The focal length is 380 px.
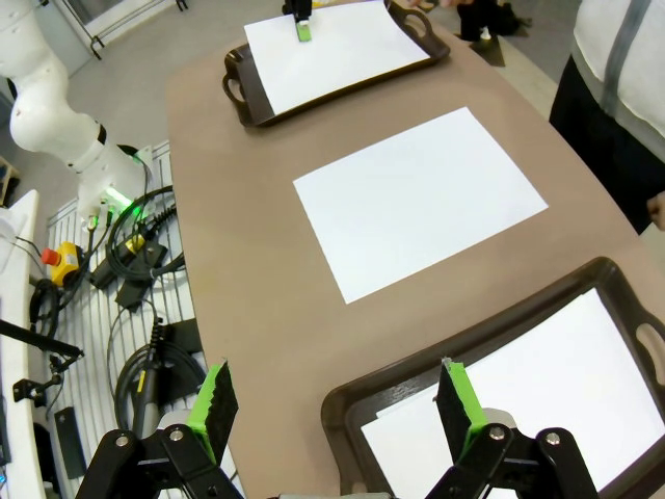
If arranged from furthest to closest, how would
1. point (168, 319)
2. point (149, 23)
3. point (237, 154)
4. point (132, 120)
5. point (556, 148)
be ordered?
point (149, 23) > point (132, 120) > point (168, 319) > point (237, 154) > point (556, 148)

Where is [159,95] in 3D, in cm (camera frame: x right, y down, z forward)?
(-127.6, -119.7, 231.8)

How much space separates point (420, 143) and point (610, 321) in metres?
0.358

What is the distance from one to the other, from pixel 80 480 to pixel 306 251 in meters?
0.654

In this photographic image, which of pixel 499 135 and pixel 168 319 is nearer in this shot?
pixel 499 135

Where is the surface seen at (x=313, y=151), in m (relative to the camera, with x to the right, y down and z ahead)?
(-0.035, -0.168, 0.559)

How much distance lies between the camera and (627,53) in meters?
0.381

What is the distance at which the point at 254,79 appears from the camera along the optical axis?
26.42 inches

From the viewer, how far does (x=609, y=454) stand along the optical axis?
29.4cm

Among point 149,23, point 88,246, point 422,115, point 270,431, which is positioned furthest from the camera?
point 149,23

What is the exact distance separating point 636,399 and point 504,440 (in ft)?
1.290

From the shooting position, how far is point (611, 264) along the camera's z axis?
36.3cm

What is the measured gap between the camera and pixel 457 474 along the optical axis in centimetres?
7.5

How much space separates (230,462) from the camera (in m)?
0.517

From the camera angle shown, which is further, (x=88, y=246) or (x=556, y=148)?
(x=88, y=246)

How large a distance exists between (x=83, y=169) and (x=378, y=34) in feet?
2.212

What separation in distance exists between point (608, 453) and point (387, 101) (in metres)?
0.594

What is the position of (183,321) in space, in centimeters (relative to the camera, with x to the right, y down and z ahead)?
(-27.6, 11.0, 63.4)

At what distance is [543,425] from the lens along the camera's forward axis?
1.085 feet

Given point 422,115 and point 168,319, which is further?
point 168,319

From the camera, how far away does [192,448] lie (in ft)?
0.286

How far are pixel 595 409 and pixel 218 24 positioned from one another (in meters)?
3.412

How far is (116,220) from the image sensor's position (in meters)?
0.737
